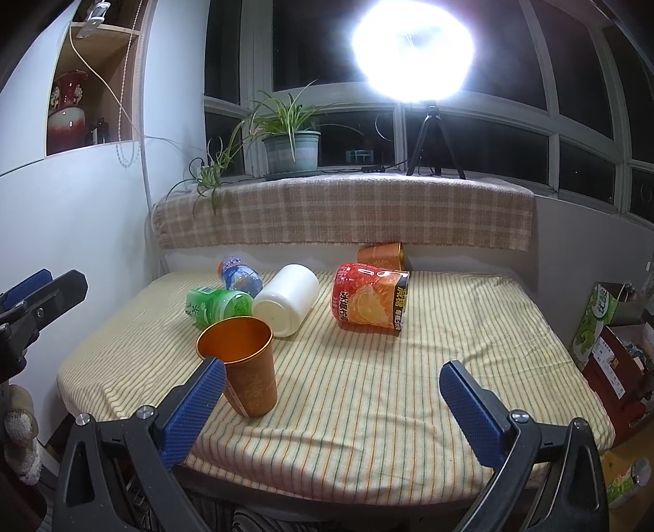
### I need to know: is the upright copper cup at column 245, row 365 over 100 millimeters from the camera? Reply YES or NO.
YES

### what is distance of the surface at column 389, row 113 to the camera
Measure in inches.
around 40.6 inches

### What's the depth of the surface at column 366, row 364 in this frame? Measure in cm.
around 28.0 centimeters

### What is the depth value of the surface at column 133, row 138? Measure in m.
around 0.474 meters

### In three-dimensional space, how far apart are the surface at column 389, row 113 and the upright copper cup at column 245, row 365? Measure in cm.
around 121.4 centimeters

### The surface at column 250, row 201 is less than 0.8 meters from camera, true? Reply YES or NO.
YES

